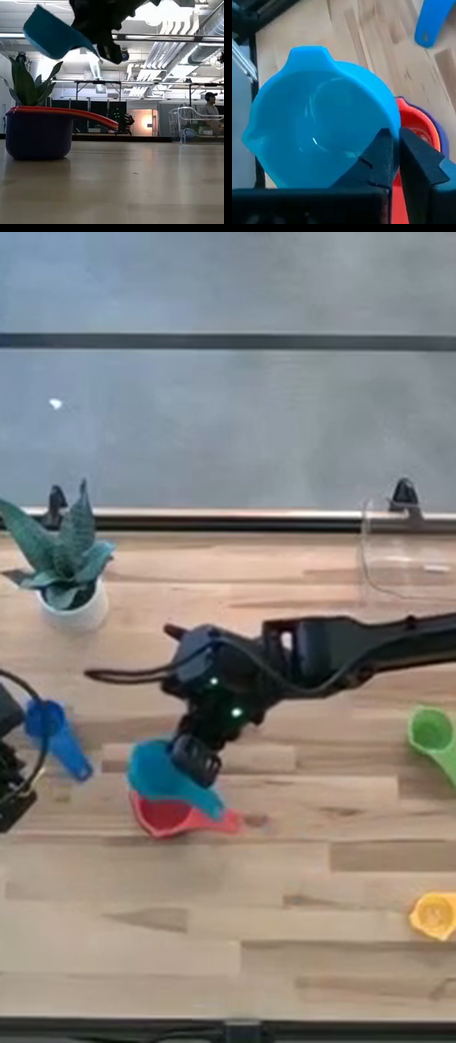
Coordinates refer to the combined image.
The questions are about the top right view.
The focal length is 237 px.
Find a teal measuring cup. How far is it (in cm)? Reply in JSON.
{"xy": [318, 126], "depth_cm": 13.6}
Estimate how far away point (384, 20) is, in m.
0.335
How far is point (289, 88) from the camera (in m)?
0.115
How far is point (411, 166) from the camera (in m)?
0.077
